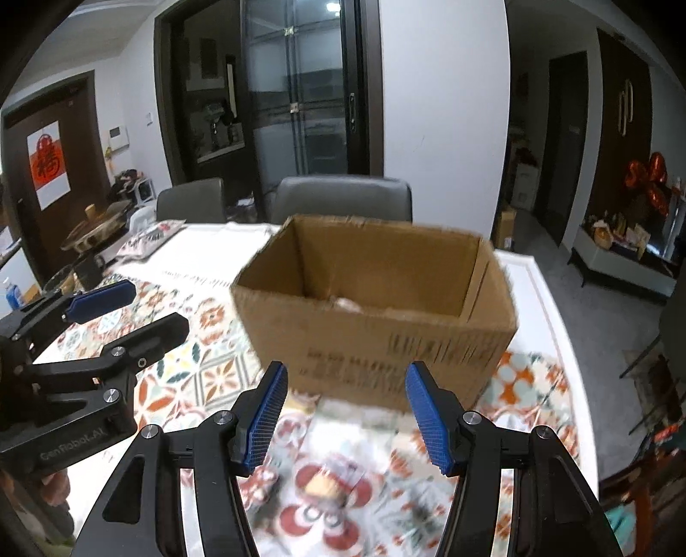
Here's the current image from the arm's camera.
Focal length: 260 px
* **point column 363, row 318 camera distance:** 7.2 inches
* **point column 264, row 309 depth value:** 8.1 inches
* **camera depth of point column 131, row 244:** 22.7 inches
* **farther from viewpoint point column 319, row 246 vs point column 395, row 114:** point column 395, row 114
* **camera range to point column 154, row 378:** 11.9 inches
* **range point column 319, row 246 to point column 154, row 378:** 12.3 inches
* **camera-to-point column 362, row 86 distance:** 39.8 inches
